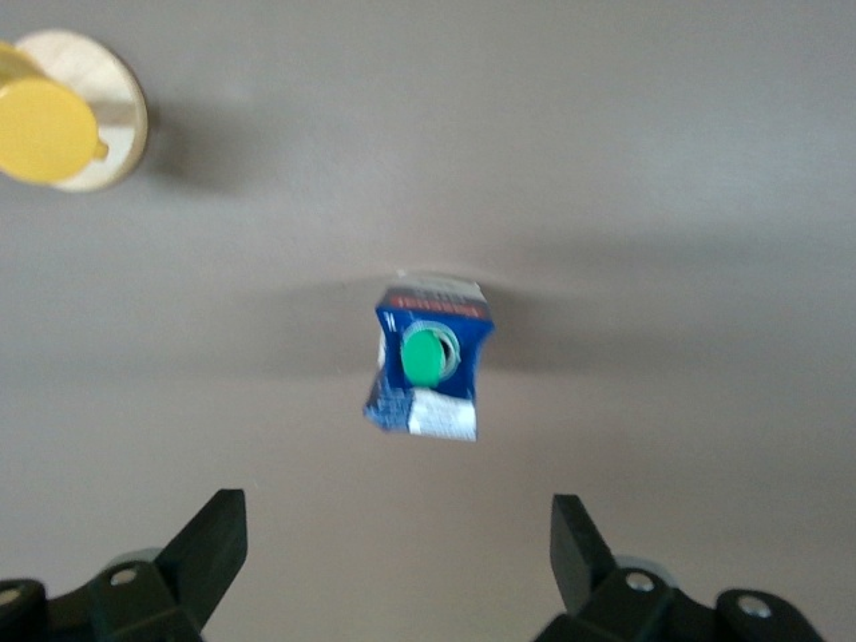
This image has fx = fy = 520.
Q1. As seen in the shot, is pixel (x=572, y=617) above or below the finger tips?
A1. below

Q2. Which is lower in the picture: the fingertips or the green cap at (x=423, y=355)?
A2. the fingertips

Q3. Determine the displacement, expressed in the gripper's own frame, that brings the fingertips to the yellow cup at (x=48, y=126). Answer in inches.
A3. 9.2 inches left, 6.9 inches up and 7.0 inches forward

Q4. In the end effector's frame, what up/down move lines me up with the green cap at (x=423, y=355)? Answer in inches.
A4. 1.4 inches up

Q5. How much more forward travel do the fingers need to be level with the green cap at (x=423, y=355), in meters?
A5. 0.132 meters

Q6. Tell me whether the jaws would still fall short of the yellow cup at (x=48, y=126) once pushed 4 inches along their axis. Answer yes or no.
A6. yes

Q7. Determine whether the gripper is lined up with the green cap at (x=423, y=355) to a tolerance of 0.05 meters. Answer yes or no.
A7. yes

